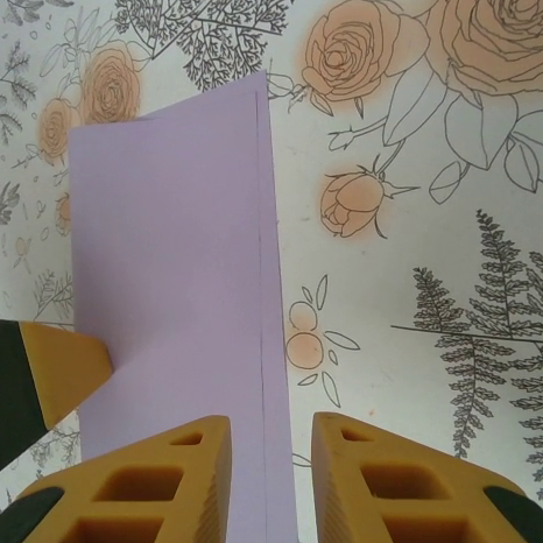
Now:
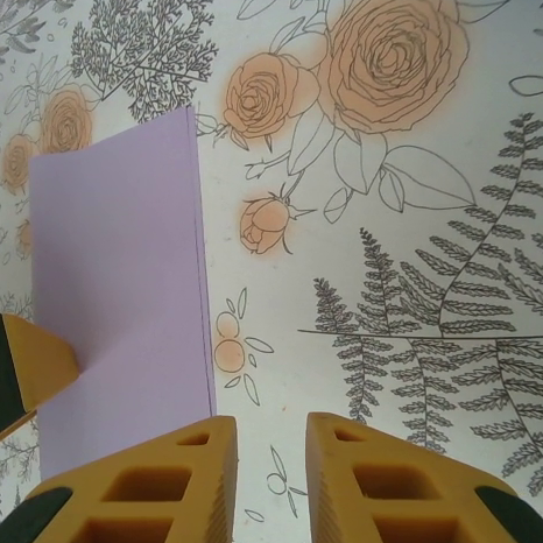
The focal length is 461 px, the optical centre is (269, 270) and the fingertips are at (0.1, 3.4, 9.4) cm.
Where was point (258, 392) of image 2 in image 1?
[339, 392]
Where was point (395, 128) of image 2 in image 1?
[531, 89]
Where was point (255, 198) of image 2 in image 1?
[341, 173]
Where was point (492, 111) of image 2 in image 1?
out of view
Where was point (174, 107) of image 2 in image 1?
[239, 66]
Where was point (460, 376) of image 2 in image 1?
out of view
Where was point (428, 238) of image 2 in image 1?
out of view
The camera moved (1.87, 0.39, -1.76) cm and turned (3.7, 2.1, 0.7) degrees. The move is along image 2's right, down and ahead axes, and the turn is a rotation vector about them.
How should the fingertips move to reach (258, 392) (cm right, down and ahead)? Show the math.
Same point in image 1: (339, 392)
Lens distortion: small
Corrected for the turn = (339, 392) rotated by (-3.7, -2.1, -0.7) degrees = (325, 423)
Shift in x = 325 - 258 = 67 px
Pixels from centre = 325 - 269 = 56 px
Depth = (focal length * move right - pixels from centre * move ahead) / shift = (461 * 1.87 - 56 * (-1.76)) / 67 = (862.07 - (-98.56)) / 67 = 960.63 / 67 = 14.3 cm
Right of the camera = (x - centre x) * depth / focal length = (258 - 269) * 14.3 / 461 = -0.3 cm
Down from the camera = (y - centre y) * depth / focal length = (392 - 270) * 14.3 / 461 = 3.8 cm
Offset = (right, down, depth) - fingertips = (-0.3, 3.8, 14.3) - (0.1, 3.4, 9.4) = (-0.4, 0.4, 4.9) cm
Would the fingertips close on that exact spot? no
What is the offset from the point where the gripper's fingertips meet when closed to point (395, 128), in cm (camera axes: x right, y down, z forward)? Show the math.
Same point in image 1: (531, 89)
Lens distortion: small
Corrected for the turn = (531, 89) rotated by (-3.7, -2.1, -0.7) degrees = (502, 123)
Shift in x = 502 - 395 = 107 px
Pixels from centre = 502 - 269 = 233 px
Depth = (focal length * move right - pixels from centre * move ahead) / shift = (461 * 1.87 - 233 * (-1.76)) / 107 = (862.07 - (-410.08)) / 107 = 1272.15 / 107 = 11.9 cm
Right of the camera = (x - centre x) * depth / focal length = (395 - 269) * 11.9 / 461 = 3.3 cm
Down from the camera = (y - centre y) * depth / focal length = (128 - 270) * 11.9 / 461 = -3.7 cm
Offset = (right, down, depth) - fingertips = (3.3, -3.7, 11.9) - (0.1, 3.4, 9.4) = (3.2, -7.1, 2.5) cm
Would the fingertips close on that exact spot? no
